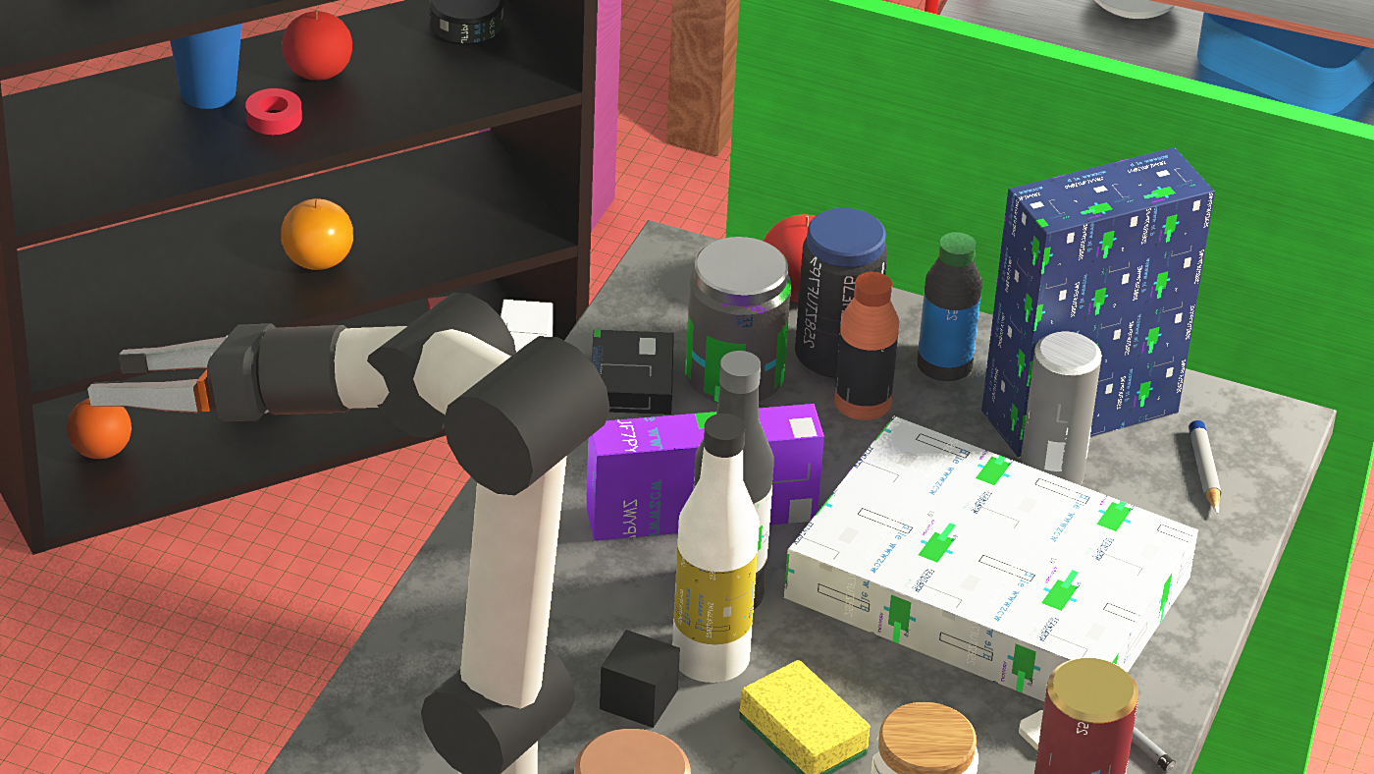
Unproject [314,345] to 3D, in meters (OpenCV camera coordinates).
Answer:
(-0.263, -0.029, 2.573)

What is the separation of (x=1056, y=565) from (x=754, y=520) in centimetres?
26.6

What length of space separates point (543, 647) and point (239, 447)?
1816 mm

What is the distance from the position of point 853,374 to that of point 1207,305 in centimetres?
49.5

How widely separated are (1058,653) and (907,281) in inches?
30.99

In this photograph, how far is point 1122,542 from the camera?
2.84 meters

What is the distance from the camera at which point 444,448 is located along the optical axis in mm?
4290

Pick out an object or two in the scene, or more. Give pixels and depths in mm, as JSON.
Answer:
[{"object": "bottle", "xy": [867, 350], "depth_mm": 2977}]

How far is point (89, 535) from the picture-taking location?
4144mm

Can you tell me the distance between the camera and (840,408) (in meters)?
3.03

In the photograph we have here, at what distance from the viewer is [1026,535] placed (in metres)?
2.84

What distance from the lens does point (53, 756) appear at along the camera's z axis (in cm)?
388.1

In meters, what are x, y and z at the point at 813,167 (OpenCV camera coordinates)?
(0.119, -0.206, 3.428)

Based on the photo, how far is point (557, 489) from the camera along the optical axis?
2381mm

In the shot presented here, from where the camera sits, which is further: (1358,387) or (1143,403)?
(1358,387)

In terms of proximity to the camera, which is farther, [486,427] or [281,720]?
[281,720]

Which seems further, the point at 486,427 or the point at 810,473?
the point at 810,473

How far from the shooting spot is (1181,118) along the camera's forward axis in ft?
10.62
